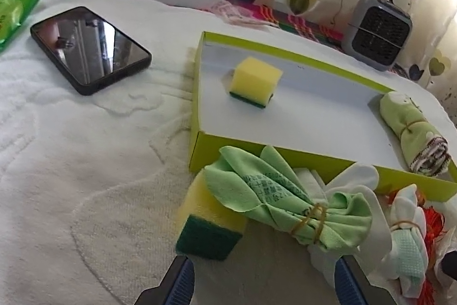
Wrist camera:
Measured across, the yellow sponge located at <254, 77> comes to 3.7 centimeters.
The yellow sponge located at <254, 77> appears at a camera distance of 22.6 centimeters.
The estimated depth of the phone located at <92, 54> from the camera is 20.7 centimeters.
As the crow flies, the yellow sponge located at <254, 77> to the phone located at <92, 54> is 14.9 centimeters.
